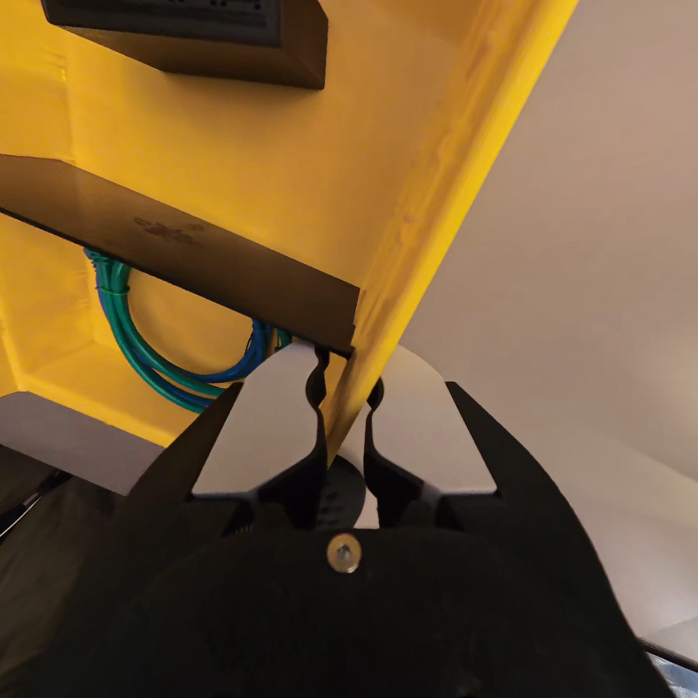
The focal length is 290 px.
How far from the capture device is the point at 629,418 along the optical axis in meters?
0.18

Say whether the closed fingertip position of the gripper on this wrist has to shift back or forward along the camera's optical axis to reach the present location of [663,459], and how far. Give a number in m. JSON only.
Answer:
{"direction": "forward", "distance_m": 0.049}

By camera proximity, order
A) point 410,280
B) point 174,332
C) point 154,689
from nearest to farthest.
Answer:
point 154,689, point 410,280, point 174,332

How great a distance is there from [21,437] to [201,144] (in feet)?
1.31

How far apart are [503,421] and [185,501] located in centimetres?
20.1

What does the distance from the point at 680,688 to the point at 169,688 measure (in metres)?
0.66

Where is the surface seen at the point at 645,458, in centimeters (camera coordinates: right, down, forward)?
(19.9, 7.4, 19.6)

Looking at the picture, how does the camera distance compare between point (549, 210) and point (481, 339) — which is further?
point (481, 339)

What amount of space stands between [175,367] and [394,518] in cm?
21.5

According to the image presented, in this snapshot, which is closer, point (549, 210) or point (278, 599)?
point (278, 599)

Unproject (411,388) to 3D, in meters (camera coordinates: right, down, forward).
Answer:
(0.020, 0.012, 0.093)

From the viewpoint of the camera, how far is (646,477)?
0.666 ft

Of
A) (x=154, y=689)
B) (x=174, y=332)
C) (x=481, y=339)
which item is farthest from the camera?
(x=174, y=332)

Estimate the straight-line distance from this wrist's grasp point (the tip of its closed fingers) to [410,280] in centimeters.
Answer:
7.2

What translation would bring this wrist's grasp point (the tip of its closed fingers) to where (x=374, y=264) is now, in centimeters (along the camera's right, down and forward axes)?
(1.6, -3.9, 1.3)

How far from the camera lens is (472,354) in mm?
184

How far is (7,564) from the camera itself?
32.8cm

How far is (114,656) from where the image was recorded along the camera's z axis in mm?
40

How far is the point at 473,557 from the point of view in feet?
0.16

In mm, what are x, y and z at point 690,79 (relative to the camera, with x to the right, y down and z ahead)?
(134, -106, 115)

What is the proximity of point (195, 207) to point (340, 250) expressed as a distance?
0.09 metres

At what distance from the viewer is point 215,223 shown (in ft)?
0.55

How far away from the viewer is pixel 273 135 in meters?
0.14

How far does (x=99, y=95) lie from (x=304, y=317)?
0.534 feet

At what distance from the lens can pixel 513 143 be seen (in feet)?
0.44

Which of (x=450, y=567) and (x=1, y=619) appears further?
(x=1, y=619)

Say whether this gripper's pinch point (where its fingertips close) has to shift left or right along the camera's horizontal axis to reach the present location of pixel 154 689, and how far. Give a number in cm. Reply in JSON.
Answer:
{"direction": "left", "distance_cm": 2.3}
